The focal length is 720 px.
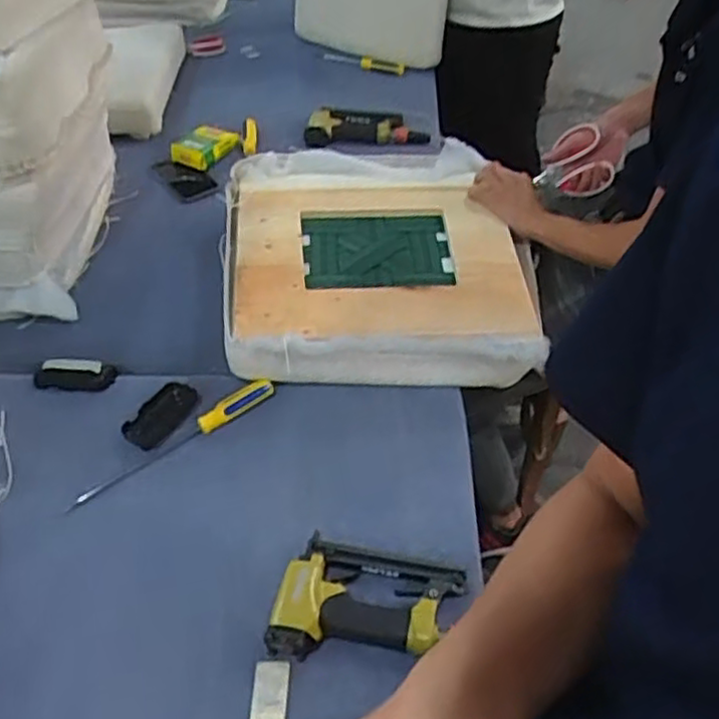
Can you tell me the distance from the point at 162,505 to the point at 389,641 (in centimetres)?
32.2

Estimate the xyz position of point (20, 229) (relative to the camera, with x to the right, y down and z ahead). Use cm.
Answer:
(-49.6, -19.0, 105.2)

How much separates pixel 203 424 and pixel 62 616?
29.6cm

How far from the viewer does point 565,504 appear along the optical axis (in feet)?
1.470

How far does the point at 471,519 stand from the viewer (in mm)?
851

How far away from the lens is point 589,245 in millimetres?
1060

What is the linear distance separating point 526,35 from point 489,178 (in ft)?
2.736

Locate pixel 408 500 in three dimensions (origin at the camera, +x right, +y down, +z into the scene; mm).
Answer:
(60, 175, 890)

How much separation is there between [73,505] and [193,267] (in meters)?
0.545

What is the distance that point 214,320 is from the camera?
124.1cm

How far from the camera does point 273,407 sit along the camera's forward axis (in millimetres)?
1007

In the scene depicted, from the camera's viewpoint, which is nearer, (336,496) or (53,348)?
(336,496)

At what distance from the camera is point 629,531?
432 millimetres

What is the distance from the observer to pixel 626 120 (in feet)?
3.991

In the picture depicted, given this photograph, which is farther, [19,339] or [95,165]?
[95,165]

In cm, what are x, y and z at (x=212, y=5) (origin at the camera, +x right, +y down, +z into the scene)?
(-43.7, -105.2, 213.6)

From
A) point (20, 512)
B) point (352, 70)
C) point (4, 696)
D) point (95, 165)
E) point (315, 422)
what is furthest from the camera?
point (352, 70)

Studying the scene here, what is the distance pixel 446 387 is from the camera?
1.029 metres

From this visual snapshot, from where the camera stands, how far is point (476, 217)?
1.229m

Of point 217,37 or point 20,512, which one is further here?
point 217,37

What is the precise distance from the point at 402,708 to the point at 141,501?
0.627 meters

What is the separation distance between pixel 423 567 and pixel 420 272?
0.474 m

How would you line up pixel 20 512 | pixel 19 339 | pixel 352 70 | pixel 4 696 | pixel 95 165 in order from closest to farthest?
pixel 4 696, pixel 20 512, pixel 19 339, pixel 95 165, pixel 352 70
